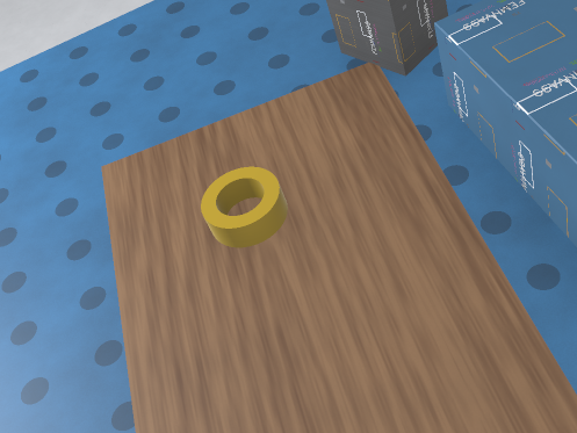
[request] When you look at this picture and think about how far things are from the camera, which would you say is nearer, point (x=13, y=346) or point (x=297, y=95)?
[reply] point (x=13, y=346)
[request] depth of point (x=447, y=98)
I need it in m.
[reply] 0.539 metres
[request] Which one is more distant from the lens: point (x=236, y=148) or point (x=460, y=42)?
[reply] point (x=236, y=148)
[request] How far is point (x=157, y=26) from where the picture was taken? I need it in m.
[reply] 0.714 metres
[request] Estimate the real-world distance between point (x=460, y=42) and point (x=236, y=148). I need it in m.
[reply] 0.179 metres
[request] What is the distance between the camera and point (x=529, y=118)? I need it in m.
[reply] 0.421 metres
